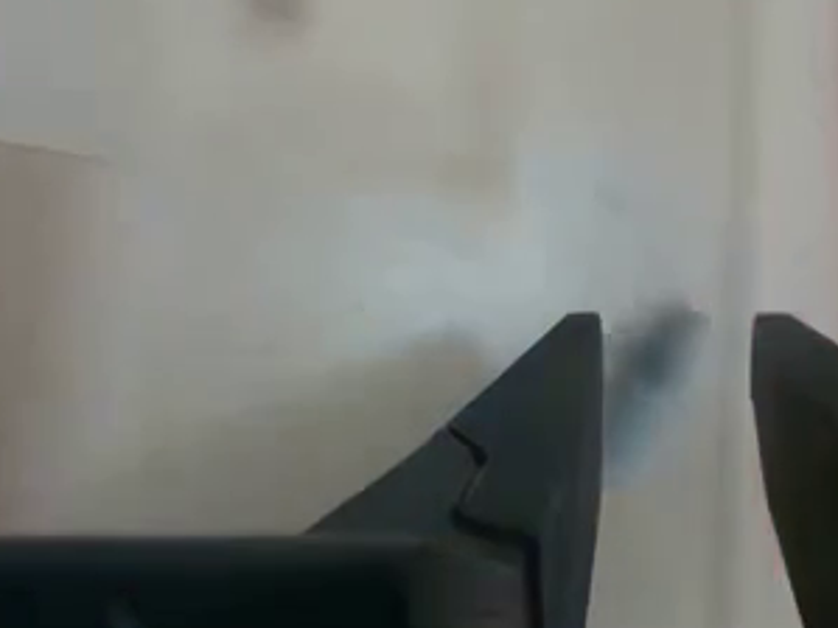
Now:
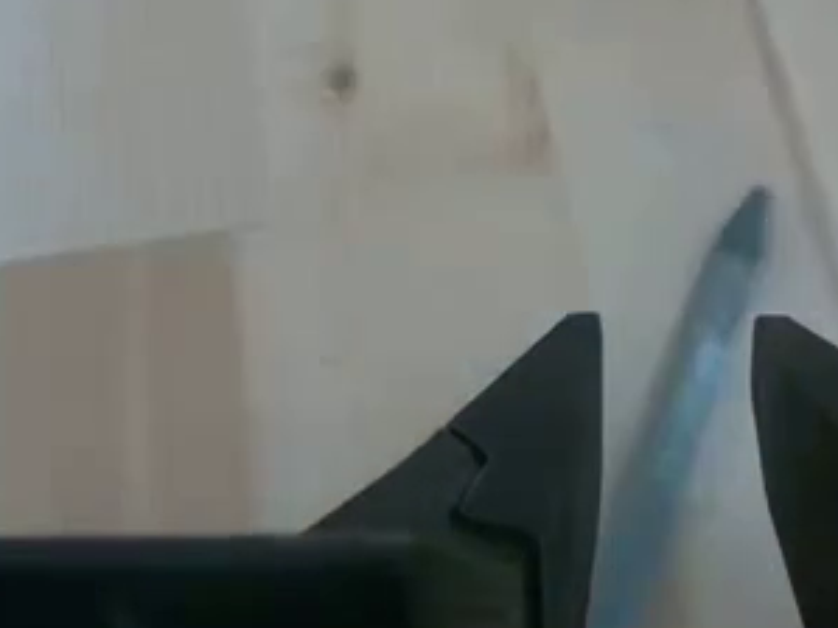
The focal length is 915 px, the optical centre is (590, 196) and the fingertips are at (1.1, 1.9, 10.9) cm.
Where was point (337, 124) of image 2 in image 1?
[258, 59]
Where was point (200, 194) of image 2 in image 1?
[57, 102]
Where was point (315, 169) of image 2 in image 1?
[214, 107]
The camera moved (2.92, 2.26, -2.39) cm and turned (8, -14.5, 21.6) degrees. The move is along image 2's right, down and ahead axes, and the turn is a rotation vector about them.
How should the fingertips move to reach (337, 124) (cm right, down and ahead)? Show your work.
Same point in image 1: (258, 59)
Lens distortion: small
With the camera's turn undone = (258, 59) rotated by (-8, 14.5, -21.6) degrees = (497, 271)
Disparity in x = 497 − 337 = 160 px
Pixels from centre = 497 − 590 = -93 px
Depth = (focal length × move right − pixels from centre × move ahead) / disparity = (915 × 2.92 − (-93) × (-2.39)) / 160 = (2671.8 − 222.27) / 160 = 2449.53 / 160 = 15.3 cm
Right of the camera = (x − centre x) × depth / focal length = (337 − 590) × 15.3 / 915 = -4.2 cm
Down from the camera = (y − centre y) × depth / focal length = (124 − 196) × 15.3 / 915 = -1.2 cm
From the fingertips = (right, down, depth) − fingertips = (-4.2, -1.2, 15.3) − (1.1, 1.9, 10.9) = (-5.3, -3.1, 4.4) cm
Is that point where the fingertips would close? no
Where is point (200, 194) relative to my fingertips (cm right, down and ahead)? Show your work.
Same point in image 1: (57, 102)
Lens distortion: small
With the camera's turn undone = (57, 102) rotated by (-8, 14.5, -21.6) degrees = (350, 374)
Disparity in y = 374 − 194 = 180 px
Pixels from centre = 374 − 196 = 178 px
Depth = (focal length × move down − pixels from centre × move ahead) / disparity = (915 × 2.26 − 178 × (-2.39)) / 180 = (2067.9 − (-425.42)) / 180 = 2493.32 / 180 = 13.9 cm
Right of the camera = (x − centre x) × depth / focal length = (200 − 590) × 13.9 / 915 = -5.9 cm
Down from the camera = (y − centre y) × depth / focal length = (194 − 196) × 13.9 / 915 = 0.0 cm
From the fingertips = (right, down, depth) − fingertips = (-5.9, 0.0, 13.9) − (1.1, 1.9, 10.9) = (-7.0, -1.9, 3.0) cm
Is that point where the fingertips would close? no
